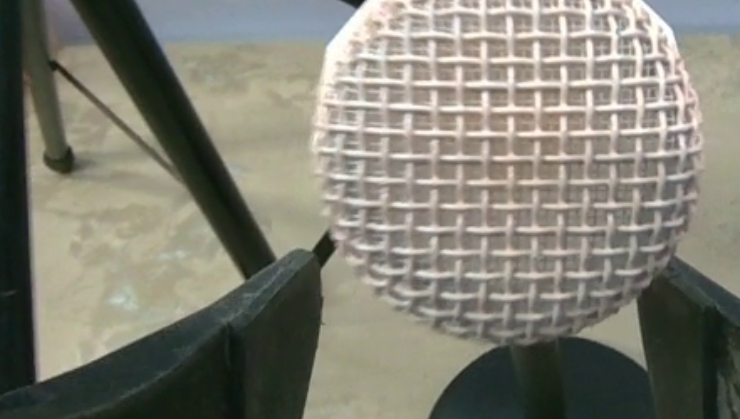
Prompt: Give me the range from the camera to pixel (108, 325).
Response: 42.4 cm

Prompt: If I'm looking through this camera, how far away is pixel (247, 376)?
Response: 10.7 cm

Prompt: Depth of pixel (522, 188) from the viewer?
Response: 9.5 cm

Prompt: How much more depth does pixel (78, 52) have than pixel (5, 314)?
Response: 41.2 cm

